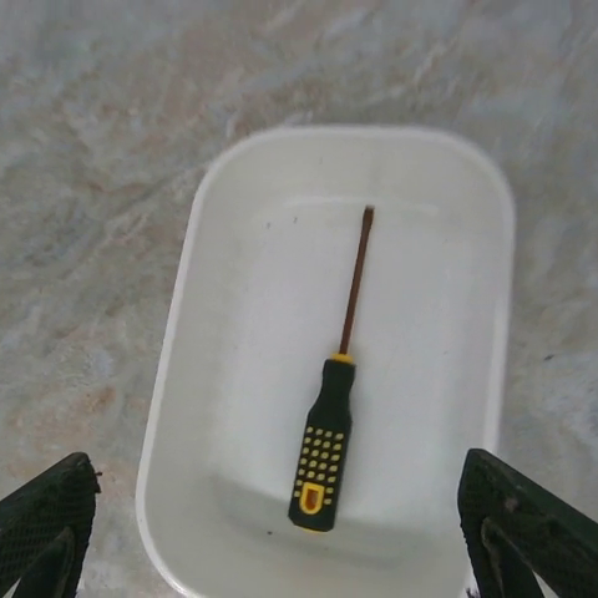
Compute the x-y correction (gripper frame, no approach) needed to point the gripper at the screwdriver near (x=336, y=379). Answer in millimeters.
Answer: It's 35 mm to the right and 86 mm down in the gripper's frame.
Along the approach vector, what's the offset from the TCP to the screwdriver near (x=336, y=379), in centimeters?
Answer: The screwdriver near (x=336, y=379) is 15.6 cm ahead.
